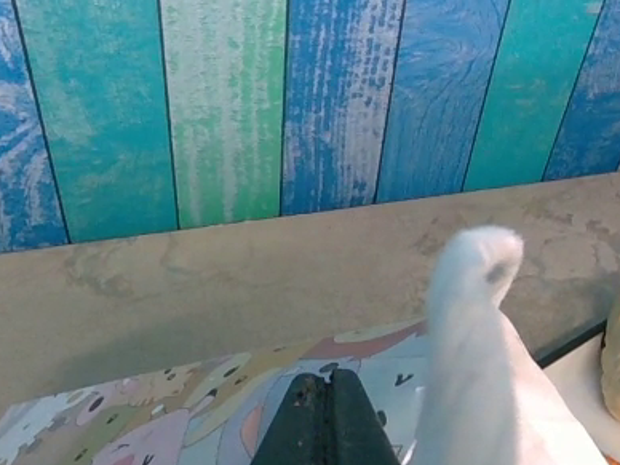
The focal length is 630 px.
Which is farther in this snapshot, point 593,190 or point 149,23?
point 593,190

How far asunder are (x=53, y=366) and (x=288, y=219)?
229mm

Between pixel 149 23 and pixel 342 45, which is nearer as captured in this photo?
pixel 149 23

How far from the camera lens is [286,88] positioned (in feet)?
1.664

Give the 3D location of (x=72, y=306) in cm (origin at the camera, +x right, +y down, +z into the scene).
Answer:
(-18.2, 5.6, 48.5)

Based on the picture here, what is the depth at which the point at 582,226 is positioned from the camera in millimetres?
589

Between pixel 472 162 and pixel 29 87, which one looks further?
pixel 472 162

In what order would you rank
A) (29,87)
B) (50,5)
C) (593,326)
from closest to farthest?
(50,5), (29,87), (593,326)

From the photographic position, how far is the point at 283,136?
1.765 ft

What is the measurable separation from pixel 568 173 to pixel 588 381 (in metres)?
0.278

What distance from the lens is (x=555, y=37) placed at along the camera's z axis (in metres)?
0.540

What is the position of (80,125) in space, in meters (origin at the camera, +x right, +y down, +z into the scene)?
(-0.178, -0.084, 0.483)

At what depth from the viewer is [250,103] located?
508 millimetres

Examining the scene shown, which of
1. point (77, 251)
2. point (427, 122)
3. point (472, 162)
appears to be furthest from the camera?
point (472, 162)

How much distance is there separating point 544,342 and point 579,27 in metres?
0.279

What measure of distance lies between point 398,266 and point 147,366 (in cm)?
21.9

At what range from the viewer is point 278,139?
539 millimetres

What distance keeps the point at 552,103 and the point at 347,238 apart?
241 millimetres

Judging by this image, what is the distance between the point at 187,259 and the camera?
1.730 ft

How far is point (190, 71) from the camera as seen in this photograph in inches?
18.77

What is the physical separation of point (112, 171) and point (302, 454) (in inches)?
18.91

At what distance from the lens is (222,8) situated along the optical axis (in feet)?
1.475

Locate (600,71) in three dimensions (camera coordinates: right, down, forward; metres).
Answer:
(0.277, -0.154, 0.578)
